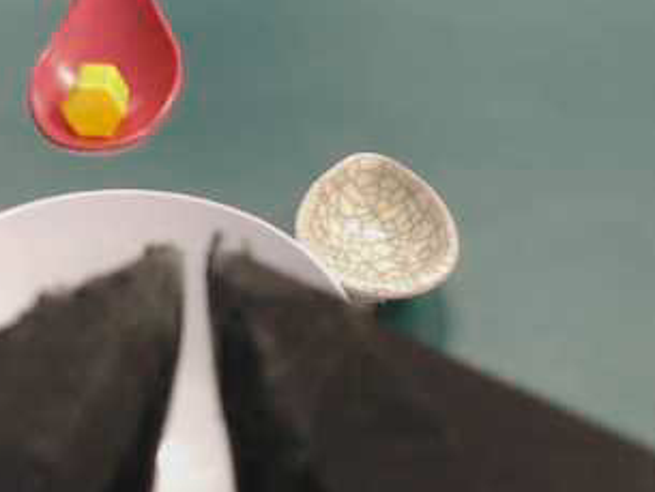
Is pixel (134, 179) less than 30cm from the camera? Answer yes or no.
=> No
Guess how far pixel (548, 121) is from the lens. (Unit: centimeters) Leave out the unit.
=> 58.1
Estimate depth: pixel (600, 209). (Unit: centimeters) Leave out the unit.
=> 53.8
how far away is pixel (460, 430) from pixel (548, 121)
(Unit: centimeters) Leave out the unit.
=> 52.7
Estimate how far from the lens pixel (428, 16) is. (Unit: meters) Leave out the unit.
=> 0.638
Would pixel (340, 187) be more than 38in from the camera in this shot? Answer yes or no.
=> No
